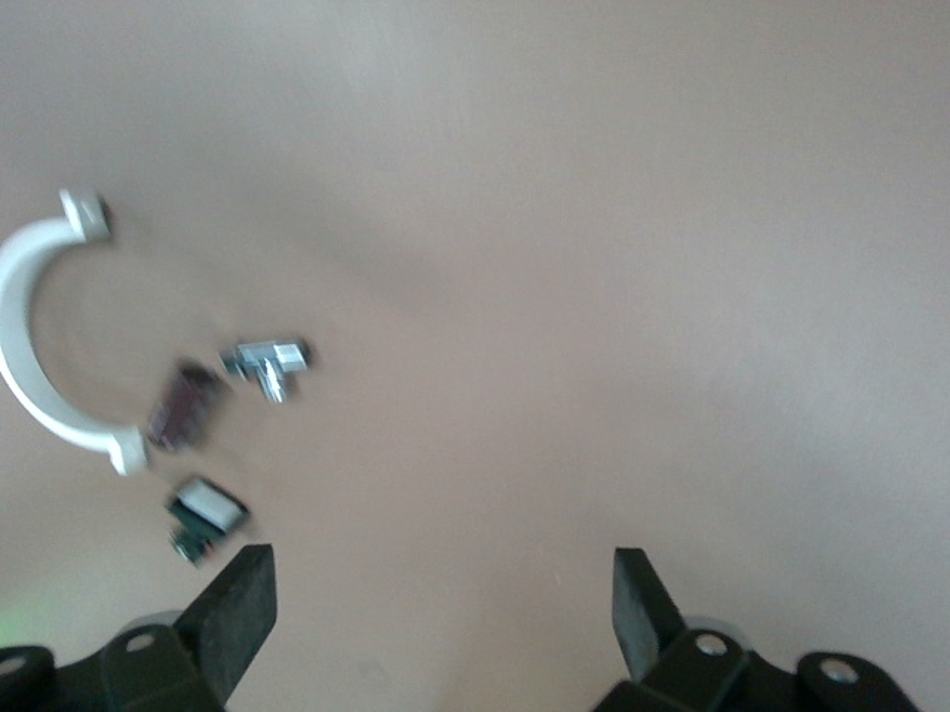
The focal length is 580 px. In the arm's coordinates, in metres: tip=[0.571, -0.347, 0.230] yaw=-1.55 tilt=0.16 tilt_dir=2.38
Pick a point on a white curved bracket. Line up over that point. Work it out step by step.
White curved bracket: at (40, 241)
Spot straight below the gripper: (503, 382)
Offset right in the image ≈ -0.319 m
Offset up in the image ≈ 0.103 m
Image right, in the arm's axes = (cos(yaw), sin(yaw)) = (cos(-1.55), sin(-1.55)) = (0.021, -1.000)
Image up, in the arm's axes = (-sin(yaw), cos(yaw)) = (1.000, 0.021)
Move = offset right × image right + offset up × image up = -0.319 × (0.021, -1.000) + 0.103 × (1.000, 0.021) = (0.096, 0.321) m
New position = tip + move = (0.571, -0.347) + (0.096, 0.321) = (0.667, -0.026) m
Length of the move = √(0.096² + 0.321²) = 0.335 m
Lined up before the move (within 0.02 m)? 0.335 ≥ 0.02, so no
